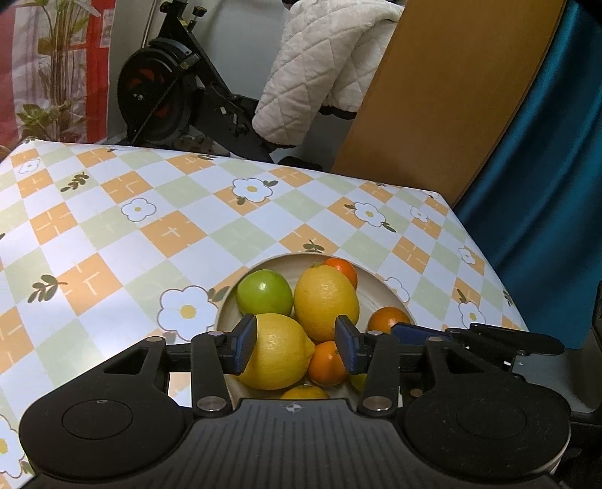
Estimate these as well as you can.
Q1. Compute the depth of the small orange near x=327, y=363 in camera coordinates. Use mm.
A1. About 193 millimetres

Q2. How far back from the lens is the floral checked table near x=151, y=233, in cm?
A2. About 27.2 centimetres

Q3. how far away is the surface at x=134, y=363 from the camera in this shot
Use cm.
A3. About 8.2 centimetres

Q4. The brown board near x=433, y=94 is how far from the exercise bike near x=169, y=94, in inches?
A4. About 37.7 inches

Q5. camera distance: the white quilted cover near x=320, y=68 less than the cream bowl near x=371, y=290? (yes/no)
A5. No

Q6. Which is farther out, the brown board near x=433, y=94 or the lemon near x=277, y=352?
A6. The brown board

